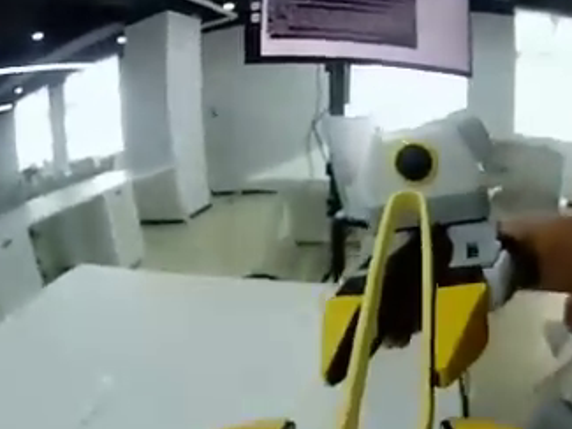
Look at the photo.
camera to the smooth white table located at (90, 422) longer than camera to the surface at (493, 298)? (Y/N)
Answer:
Y
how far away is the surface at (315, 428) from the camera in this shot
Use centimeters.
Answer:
It's 45.7cm away.
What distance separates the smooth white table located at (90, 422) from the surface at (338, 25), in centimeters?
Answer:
About 94.7cm apart.
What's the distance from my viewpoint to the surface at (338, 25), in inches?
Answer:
Around 31.5in.
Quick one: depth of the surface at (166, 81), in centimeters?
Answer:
I'd estimate 399.1cm.
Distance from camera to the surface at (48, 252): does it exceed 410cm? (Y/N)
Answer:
N
